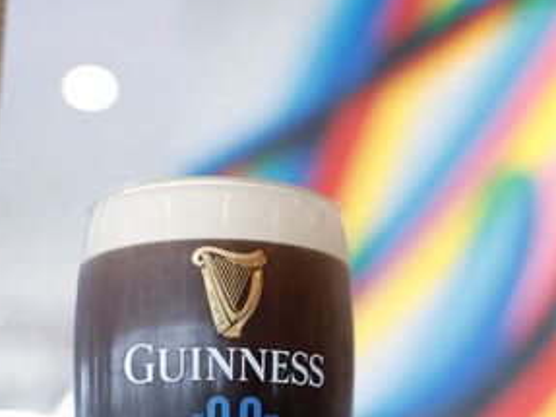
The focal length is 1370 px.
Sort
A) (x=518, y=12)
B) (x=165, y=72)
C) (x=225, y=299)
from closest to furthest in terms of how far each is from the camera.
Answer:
(x=225, y=299) < (x=518, y=12) < (x=165, y=72)

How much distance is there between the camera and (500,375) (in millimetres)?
3395

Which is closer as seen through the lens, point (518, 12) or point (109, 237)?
point (109, 237)

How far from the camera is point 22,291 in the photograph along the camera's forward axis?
4.78 metres

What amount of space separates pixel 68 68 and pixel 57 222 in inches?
20.1

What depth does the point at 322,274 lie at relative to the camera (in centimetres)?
55

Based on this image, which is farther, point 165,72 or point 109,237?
point 165,72

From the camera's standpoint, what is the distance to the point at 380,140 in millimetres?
3949

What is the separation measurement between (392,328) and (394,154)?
1.66ft

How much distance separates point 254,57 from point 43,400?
6.32ft

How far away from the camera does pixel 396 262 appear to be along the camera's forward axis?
379cm

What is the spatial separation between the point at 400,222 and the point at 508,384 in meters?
0.64

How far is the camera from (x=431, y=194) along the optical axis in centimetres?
373

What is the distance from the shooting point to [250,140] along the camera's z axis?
4426 millimetres

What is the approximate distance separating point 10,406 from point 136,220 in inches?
207

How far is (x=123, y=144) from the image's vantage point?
4674mm

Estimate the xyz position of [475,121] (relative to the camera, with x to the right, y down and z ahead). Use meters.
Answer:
(0.53, -0.23, 3.63)

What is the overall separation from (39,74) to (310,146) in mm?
986

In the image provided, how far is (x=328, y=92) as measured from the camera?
4.18 m

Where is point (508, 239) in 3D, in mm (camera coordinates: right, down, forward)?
(590, 79, 3460)

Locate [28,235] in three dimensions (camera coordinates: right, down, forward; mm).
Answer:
(-828, 92, 4645)

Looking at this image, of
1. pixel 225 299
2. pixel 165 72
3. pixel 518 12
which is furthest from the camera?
pixel 165 72

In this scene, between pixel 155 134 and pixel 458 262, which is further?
pixel 155 134
